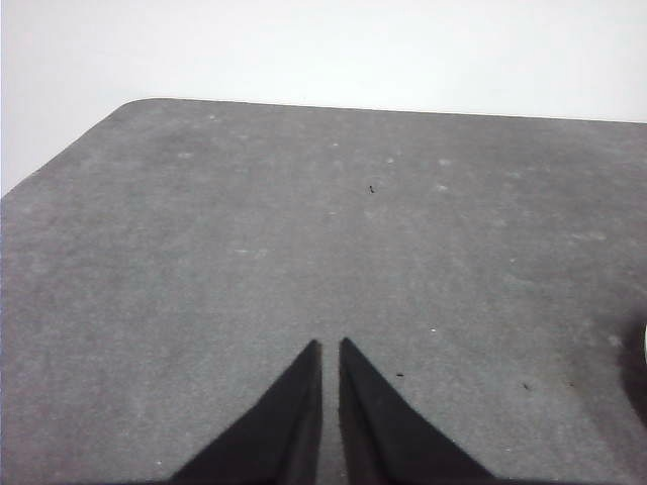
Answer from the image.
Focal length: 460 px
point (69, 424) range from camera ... 231 millimeters
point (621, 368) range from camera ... 282 millimeters
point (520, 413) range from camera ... 250 millimeters
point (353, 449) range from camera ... 99 millimeters
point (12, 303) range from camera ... 303 millimeters
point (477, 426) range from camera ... 242 millimeters
